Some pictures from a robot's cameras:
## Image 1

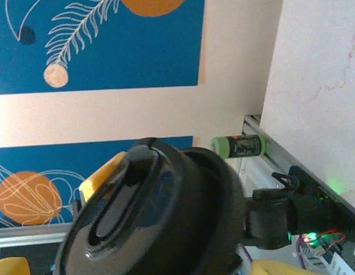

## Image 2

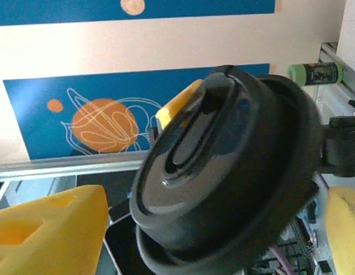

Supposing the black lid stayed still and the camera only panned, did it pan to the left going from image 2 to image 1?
No.
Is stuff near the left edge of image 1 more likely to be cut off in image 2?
No.
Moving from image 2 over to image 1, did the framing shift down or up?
Up.
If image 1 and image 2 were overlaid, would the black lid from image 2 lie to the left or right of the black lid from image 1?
Right.
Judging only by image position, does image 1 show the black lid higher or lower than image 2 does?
Lower.
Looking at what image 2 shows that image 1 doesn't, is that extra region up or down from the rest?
Down.
